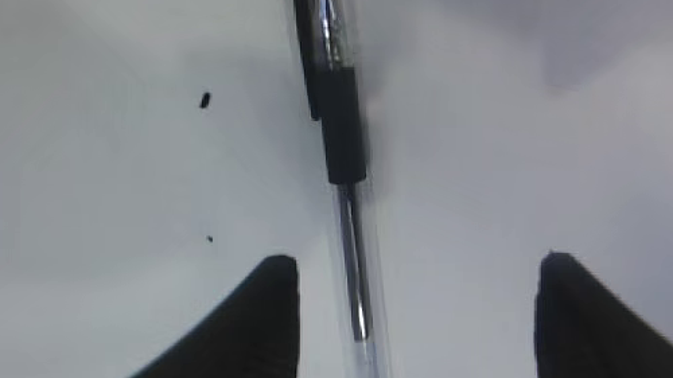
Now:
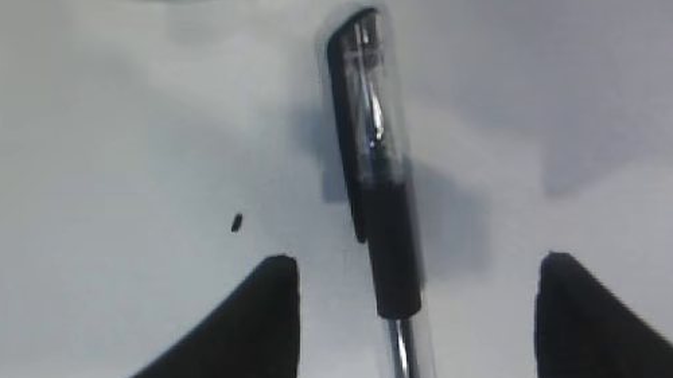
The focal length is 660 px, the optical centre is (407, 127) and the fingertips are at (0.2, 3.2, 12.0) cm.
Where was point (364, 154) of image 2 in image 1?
[319, 38]
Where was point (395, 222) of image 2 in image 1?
[344, 101]
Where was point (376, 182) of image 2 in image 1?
[329, 64]
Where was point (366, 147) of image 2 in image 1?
[321, 32]
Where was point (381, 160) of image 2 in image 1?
[334, 45]
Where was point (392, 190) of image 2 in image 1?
[342, 72]
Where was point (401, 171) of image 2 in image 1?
[351, 56]
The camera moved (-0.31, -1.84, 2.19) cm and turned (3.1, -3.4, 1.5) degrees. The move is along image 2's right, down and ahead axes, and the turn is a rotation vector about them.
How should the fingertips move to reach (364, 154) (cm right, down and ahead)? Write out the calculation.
Match in image 1: (319, 38)
Lens distortion: small
With the camera's turn undone = (319, 38) rotated by (-3.1, 3.4, -1.5) degrees = (357, 76)
Parallax in y = 76 - 154 = -78 px
Pixels from centre = 76 - 127 = -51 px
Depth = (focal length × move down - pixels from centre × move ahead) / parallax = (660 × (-1.84) - (-51) × 2.19) / (-78) = (-1214.4 - (-111.69)) / (-78) = -1102.71 / (-78) = 14.1 cm
Right of the camera = (x - centre x) × depth / focal length = (364 - 407) × 14.1 / 660 = -0.9 cm
Down from the camera = (y - centre y) × depth / focal length = (154 - 127) × 14.1 / 660 = 0.6 cm
Offset = (right, down, depth) - fingertips = (-0.9, 0.6, 14.1) - (0.2, 3.2, 12.0) = (-1.1, -2.6, 2.1) cm
Between the fingers? no
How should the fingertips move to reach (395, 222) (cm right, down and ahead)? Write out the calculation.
Match in image 1: (344, 101)
Lens distortion: small
With the camera's turn undone = (344, 101) rotated by (-3.1, 3.4, -1.5) degrees = (383, 138)
Parallax in y = 138 - 222 = -84 px
Pixels from centre = 138 - 127 = 11 px
Depth = (focal length × move down - pixels from centre × move ahead) / parallax = (660 × (-1.84) - 11 × 2.19) / (-84) = (-1214.4 - 24.09) / (-84) = -1238.49 / (-84) = 14.7 cm
Right of the camera = (x - centre x) × depth / focal length = (395 - 407) × 14.7 / 660 = -0.3 cm
Down from the camera = (y - centre y) × depth / focal length = (222 - 127) × 14.7 / 660 = 2.1 cm
Offset = (right, down, depth) - fingertips = (-0.3, 2.1, 14.7) - (0.2, 3.2, 12.0) = (-0.5, -1.1, 2.7) cm
Between the fingers? no
